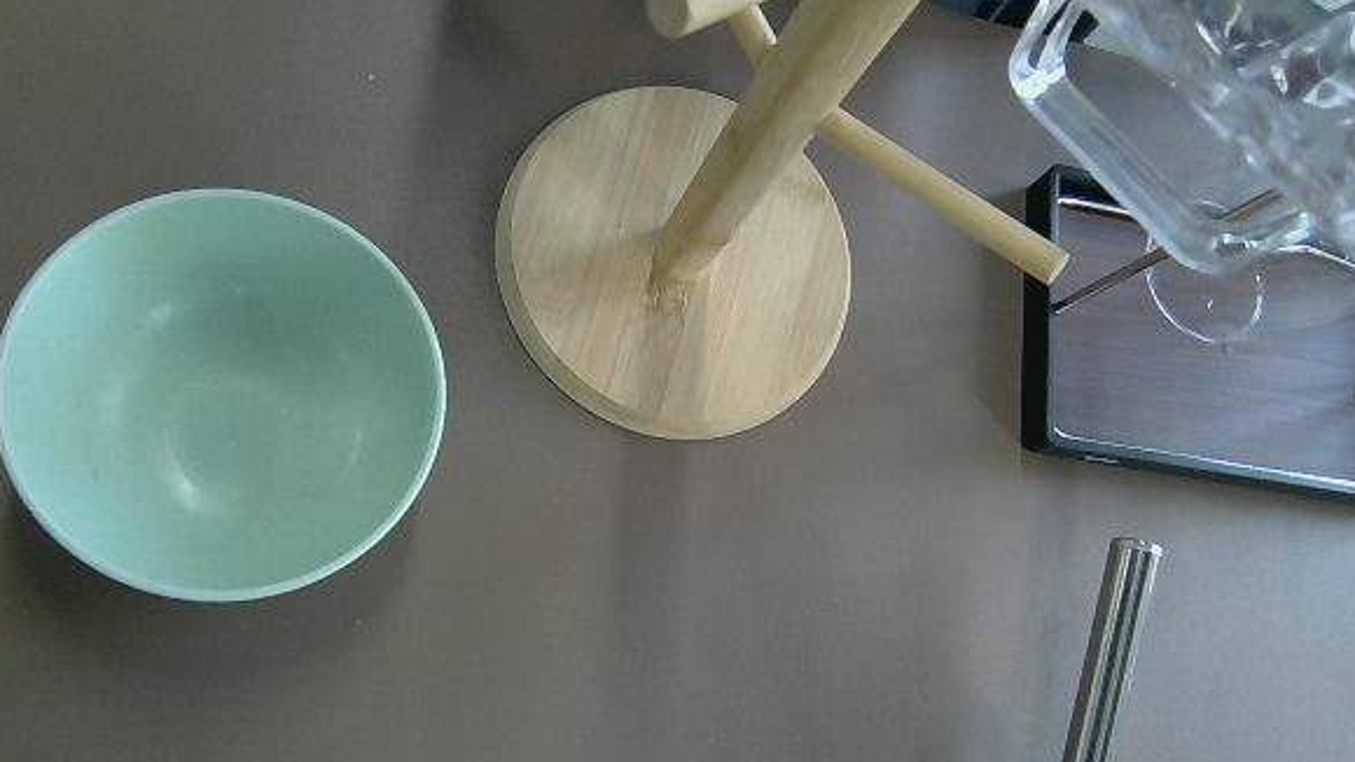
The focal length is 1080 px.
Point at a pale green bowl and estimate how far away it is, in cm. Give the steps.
Position in the image: (216, 389)
Opposite edges: (219, 190), (219, 601)
Apparent size = 601 − 190 = 411 px
Physical size ≈ 13.3 cm
Distance = focal length × physical size / apparent size = 1080 × 13.3 / 411 = 34.9 cm
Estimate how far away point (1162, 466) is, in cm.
47.7
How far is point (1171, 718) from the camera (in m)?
0.468
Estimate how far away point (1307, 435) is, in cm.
50.9
